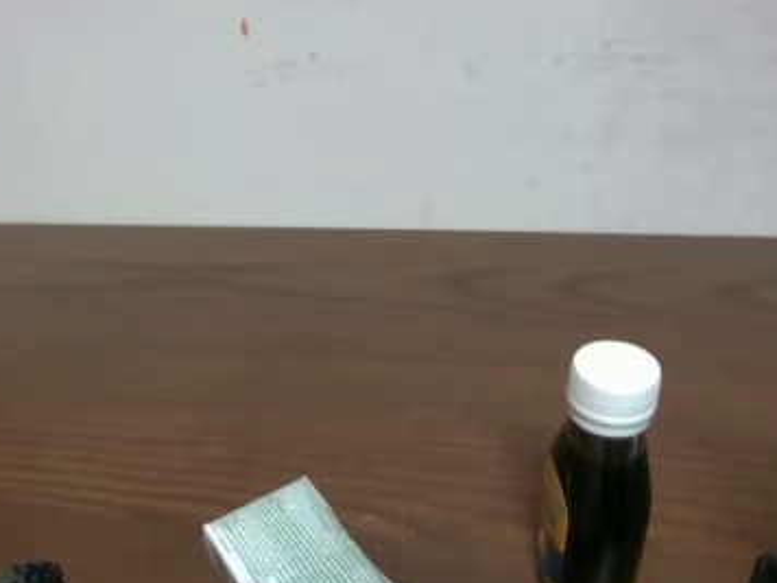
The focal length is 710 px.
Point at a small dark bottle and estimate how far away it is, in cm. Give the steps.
Position in the image: (594, 501)
Opposite edges: (543, 478), (650, 490)
Span in the image = sqrt((650 - 543)^2 + (490 - 478)^2) = 108 px
Physical span: about 3.7 cm
Depth = focal length * physical span / span in the image = 710 * 3.7 / 108 = 24.3 cm
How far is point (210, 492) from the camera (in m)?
0.35
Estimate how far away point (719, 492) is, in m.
0.34
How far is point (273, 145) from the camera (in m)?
0.59
